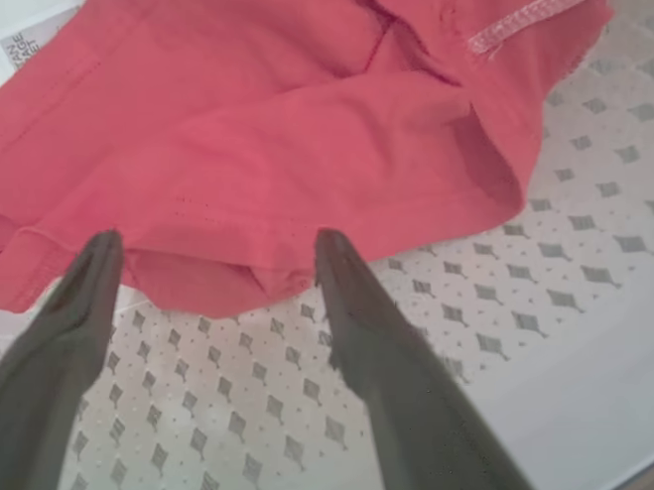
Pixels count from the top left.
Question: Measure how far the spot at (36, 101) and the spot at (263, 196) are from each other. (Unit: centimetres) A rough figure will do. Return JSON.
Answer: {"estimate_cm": 9}

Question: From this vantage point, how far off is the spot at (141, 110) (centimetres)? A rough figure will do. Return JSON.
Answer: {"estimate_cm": 16}

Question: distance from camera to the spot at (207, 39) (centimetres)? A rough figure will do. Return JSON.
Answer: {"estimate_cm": 16}

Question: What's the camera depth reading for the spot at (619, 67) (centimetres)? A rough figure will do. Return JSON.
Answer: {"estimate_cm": 15}

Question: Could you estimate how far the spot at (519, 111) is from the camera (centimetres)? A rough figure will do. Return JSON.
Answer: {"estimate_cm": 17}

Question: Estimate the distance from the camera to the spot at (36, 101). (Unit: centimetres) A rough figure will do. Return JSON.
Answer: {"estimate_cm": 15}

